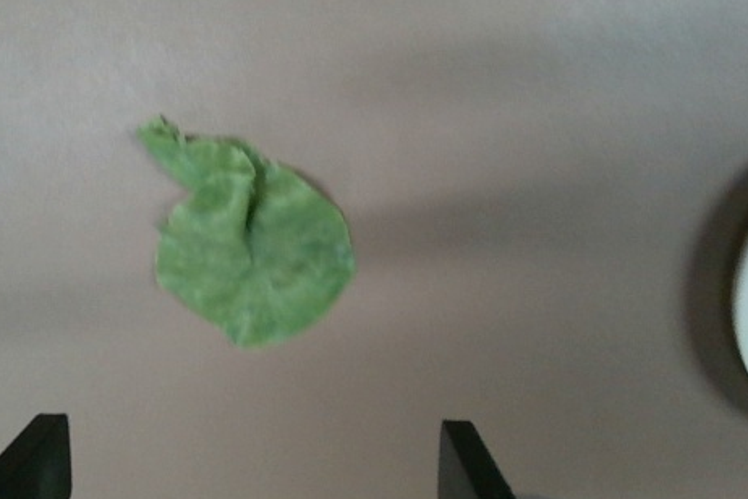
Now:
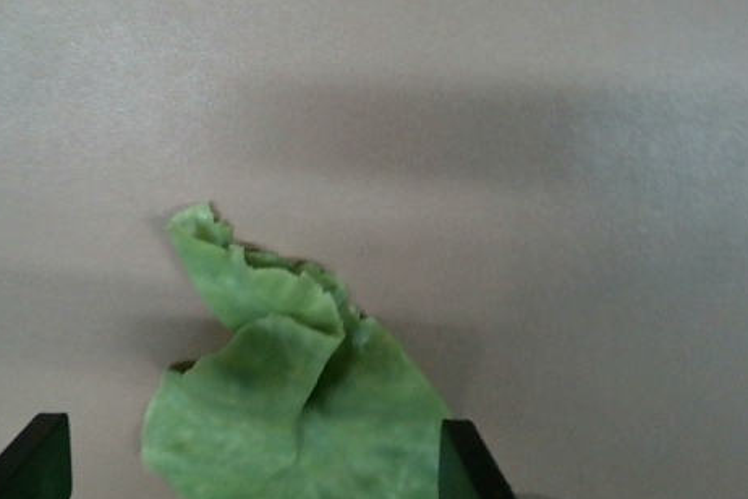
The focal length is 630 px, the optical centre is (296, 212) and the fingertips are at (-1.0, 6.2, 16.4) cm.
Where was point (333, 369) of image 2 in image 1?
[258, 199]
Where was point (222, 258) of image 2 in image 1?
[174, 145]
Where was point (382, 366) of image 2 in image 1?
[288, 190]
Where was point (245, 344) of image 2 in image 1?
[200, 195]
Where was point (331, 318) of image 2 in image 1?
[246, 164]
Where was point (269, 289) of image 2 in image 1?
[204, 155]
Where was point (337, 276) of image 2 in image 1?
[248, 140]
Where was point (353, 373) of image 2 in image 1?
[271, 198]
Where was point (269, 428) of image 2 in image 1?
[229, 247]
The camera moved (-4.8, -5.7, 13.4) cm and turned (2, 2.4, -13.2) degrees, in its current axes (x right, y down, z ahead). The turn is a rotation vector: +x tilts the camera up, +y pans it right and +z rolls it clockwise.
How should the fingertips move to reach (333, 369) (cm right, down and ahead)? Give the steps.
Same point in image 1: (258, 199)
Lens distortion: small
With the camera's turn undone = (258, 199) rotated by (-2, -2.4, 13.2) degrees = (233, 209)
Disparity in y = 209 - 369 = -160 px
Pixels from centre = 209 - 212 = -3 px
Depth = (focal length · move down - pixels from centre · move ahead) / disparity = (630 · (-5.7) - (-3) · 13.4) / (-160) = (-3591 - (-40.2)) / (-160) = -3550.8 / (-160) = 22.2 cm
Right of the camera = (x - centre x) · depth / focal length = (333 - 296) · 22.2 / 630 = 1.3 cm
Down from the camera = (y - centre y) · depth / focal length = (369 - 212) · 22.2 / 630 = 5.5 cm
From the fingertips = (right, down, depth) - fingertips = (1.3, 5.5, 22.2) - (-1.0, 6.2, 16.4) = (2.3, -0.7, 5.8) cm
Between the fingers? no
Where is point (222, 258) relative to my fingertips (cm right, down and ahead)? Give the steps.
Same point in image 1: (174, 145)
Lens distortion: small
With the camera's turn undone = (174, 145) rotated by (-2, -2.4, 13.2) degrees = (163, 137)
Disparity in y = 137 - 258 = -121 px
Pixels from centre = 137 - 212 = -75 px
Depth = (focal length · move down - pixels from centre · move ahead) / disparity = (630 · (-5.7) - (-75) · 13.4) / (-121) = (-3591 - (-1005)) / (-121) = -2586 / (-121) = 21.4 cm
Right of the camera = (x - centre x) · depth / focal length = (222 - 296) · 21.4 / 630 = -2.5 cm
Down from the camera = (y - centre y) · depth / focal length = (258 - 212) · 21.4 / 630 = 1.6 cm
From the fingertips = (right, down, depth) - fingertips = (-2.5, 1.6, 21.4) - (-1.0, 6.2, 16.4) = (-1.5, -4.6, 5.0) cm
Between the fingers? no
